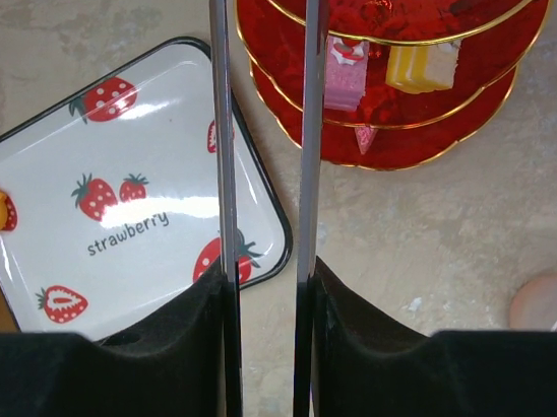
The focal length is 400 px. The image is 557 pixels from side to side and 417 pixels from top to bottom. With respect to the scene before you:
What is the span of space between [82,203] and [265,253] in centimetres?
22.2

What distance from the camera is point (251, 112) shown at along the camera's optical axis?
1.361ft

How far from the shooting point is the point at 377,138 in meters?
0.368

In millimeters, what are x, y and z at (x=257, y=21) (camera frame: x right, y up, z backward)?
(-14, 124, -267)

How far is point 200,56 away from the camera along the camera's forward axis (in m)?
0.411

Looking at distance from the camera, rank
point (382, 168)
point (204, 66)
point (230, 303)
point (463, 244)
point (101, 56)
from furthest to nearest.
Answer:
point (101, 56), point (204, 66), point (463, 244), point (382, 168), point (230, 303)

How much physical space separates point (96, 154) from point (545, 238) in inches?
18.53

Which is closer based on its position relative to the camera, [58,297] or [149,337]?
[149,337]

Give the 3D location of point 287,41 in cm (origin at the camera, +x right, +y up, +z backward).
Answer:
(0.6, 11.2, -27.0)

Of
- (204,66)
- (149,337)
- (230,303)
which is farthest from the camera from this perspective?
(204,66)

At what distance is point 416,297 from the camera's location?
398 mm

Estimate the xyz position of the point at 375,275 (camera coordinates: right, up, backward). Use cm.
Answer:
(9.8, -6.8, -40.3)

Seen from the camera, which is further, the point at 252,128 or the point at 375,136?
the point at 252,128

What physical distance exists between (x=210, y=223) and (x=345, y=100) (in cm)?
22.3

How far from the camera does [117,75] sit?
429 millimetres

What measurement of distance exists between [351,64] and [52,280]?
42.4 cm

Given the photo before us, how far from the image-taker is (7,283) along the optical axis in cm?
47.0

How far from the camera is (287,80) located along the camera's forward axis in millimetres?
266

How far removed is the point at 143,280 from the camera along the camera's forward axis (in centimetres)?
44.7

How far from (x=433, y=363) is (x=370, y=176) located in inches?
14.76

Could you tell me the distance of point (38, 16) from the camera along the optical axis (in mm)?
453

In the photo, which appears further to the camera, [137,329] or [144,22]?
[144,22]

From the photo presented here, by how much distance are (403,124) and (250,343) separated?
290 millimetres
